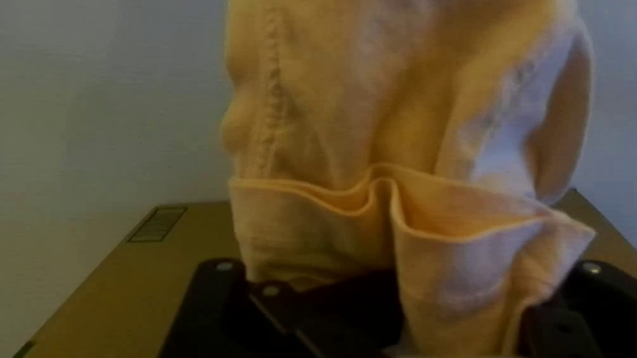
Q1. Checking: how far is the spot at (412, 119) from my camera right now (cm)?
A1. 11.3 cm

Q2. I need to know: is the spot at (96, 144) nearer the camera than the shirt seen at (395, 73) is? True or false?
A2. false

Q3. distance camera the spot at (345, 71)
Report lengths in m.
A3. 0.108 m

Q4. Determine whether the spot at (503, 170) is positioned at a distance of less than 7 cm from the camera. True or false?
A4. false

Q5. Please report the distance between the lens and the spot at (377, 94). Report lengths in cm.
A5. 11.1 cm

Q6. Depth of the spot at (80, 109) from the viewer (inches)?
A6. 20.1 in

